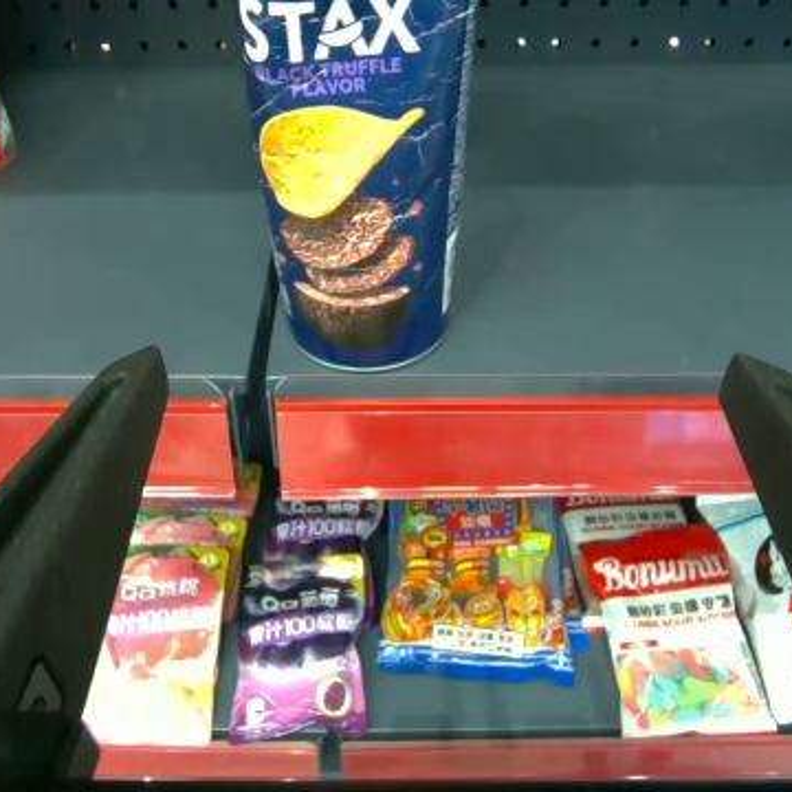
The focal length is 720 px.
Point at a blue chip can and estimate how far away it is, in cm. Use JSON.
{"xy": [353, 177], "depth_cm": 22.1}
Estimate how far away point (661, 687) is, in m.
0.595
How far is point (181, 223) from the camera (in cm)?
35.4
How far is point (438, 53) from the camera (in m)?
0.203
